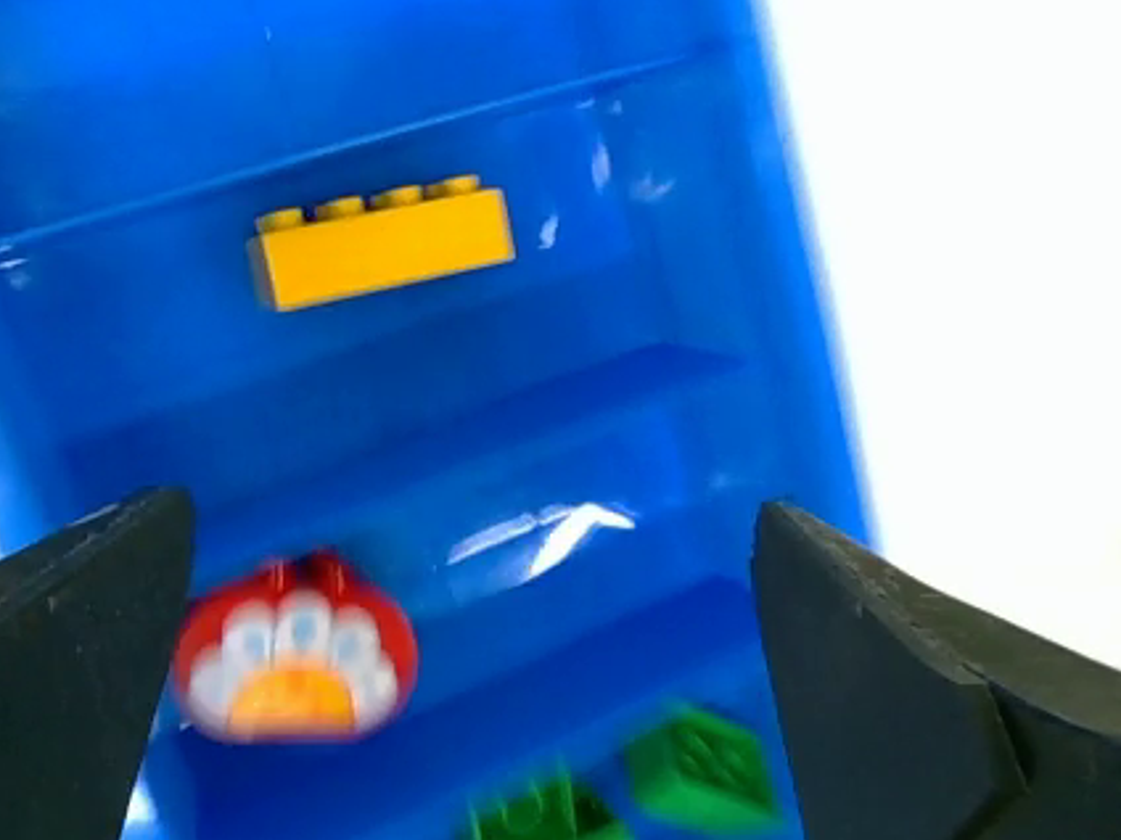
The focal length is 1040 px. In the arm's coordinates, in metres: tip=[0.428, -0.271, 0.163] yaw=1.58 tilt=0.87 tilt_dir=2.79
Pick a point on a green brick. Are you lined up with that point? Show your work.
Green brick: at (699, 767)
Where the gripper would land if it went straight down: (273, 417)
Gap right in the picture ≈ 0.127 m
Gap up in the picture ≈ -0.113 m
Picture right, in the arm's axes = (cos(yaw), sin(yaw)) = (cos(1.58), sin(1.58)) = (-0.009, 1.000)
Picture up, in the arm's axes = (-sin(yaw), cos(yaw)) = (-1.000, -0.009)
Move = gap right × picture right + gap up × picture up = 0.127 × (-0.009, 1.000) + (-0.113) × (-1.000, -0.009) = (0.112, 0.128) m
New position = tip + move = (0.428, -0.271) + (0.112, 0.128) = (0.540, -0.143) m
Distance to move = √(0.112² + 0.128²) = 0.170 m
Lined up (within 0.02 m)? 0.170 ≥ 0.02, so no
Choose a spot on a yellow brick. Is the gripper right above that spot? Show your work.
Yellow brick: at (405, 244)
Where the gripper would land if it went straight down: (273, 417)
Gap right in the picture ≈ 0.028 m
Gap up in the picture ≈ 0.047 m
Picture right, in the arm's axes = (cos(yaw), sin(yaw)) = (cos(1.58), sin(1.58)) = (-0.009, 1.000)
Picture up, in the arm's axes = (-sin(yaw), cos(yaw)) = (-1.000, -0.009)
Move = gap right × picture right + gap up × picture up = 0.028 × (-0.009, 1.000) + 0.047 × (-1.000, -0.009) = (-0.047, 0.028) m
New position = tip + move = (0.428, -0.271) + (-0.047, 0.028) = (0.381, -0.243) m
Distance to move = √((-0.047)² + 0.028²) = 0.055 m
Lined up (within 0.02 m)? 0.055 ≥ 0.02, so no
